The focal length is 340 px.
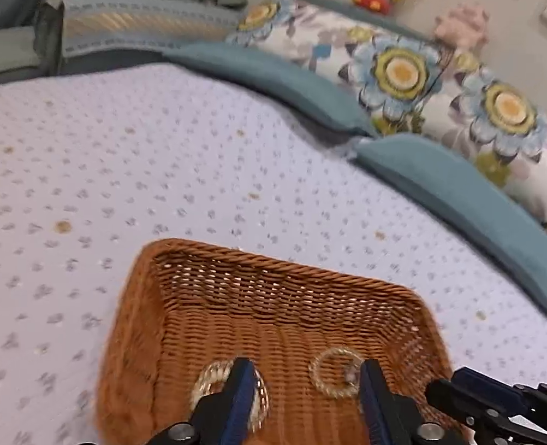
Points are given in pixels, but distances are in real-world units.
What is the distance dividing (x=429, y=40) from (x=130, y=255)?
1.07m

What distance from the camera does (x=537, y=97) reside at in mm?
837

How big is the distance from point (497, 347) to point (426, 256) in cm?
20.4

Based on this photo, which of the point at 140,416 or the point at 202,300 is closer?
the point at 140,416

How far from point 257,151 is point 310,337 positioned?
421 mm

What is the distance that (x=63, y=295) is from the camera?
0.867ft

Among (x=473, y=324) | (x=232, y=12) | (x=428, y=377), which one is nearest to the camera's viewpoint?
(x=428, y=377)

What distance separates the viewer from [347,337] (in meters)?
0.33

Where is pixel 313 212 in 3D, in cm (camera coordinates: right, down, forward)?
(6.4, -1.6, 55.1)

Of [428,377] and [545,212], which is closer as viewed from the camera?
[428,377]

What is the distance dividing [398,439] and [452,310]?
1.562ft

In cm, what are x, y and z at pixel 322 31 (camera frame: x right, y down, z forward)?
(13.5, -60.6, 93.4)

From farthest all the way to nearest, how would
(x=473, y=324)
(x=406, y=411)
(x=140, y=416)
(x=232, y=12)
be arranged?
(x=232, y=12) → (x=473, y=324) → (x=140, y=416) → (x=406, y=411)

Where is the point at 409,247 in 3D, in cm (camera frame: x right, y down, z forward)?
(23.6, 4.0, 55.2)

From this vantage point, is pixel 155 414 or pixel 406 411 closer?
pixel 406 411

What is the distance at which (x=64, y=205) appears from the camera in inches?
13.86

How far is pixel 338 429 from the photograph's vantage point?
0.778 feet

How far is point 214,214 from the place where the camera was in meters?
0.43

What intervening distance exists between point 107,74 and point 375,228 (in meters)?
0.80

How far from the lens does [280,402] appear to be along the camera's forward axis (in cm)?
24.5

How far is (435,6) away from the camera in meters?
0.96

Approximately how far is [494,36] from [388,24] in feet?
1.26

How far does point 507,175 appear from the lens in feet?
2.35
